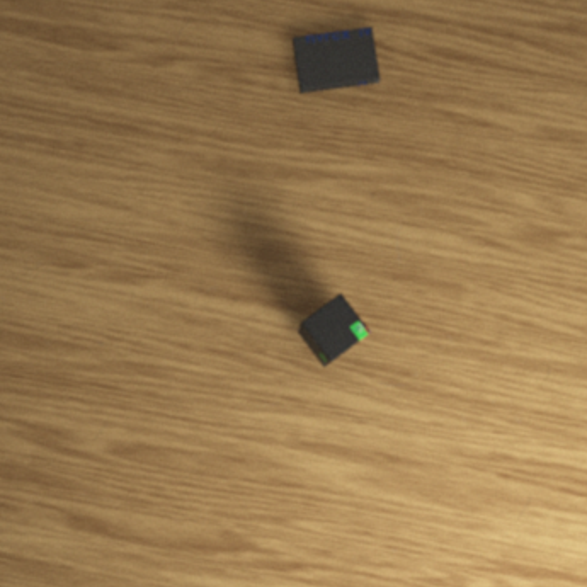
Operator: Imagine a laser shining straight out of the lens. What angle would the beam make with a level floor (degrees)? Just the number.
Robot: 83
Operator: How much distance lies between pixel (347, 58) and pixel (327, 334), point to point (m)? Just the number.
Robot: 0.214
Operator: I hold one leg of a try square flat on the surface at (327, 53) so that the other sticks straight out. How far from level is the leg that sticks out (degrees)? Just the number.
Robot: 90
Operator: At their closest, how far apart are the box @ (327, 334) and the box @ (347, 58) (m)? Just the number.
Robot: 0.153
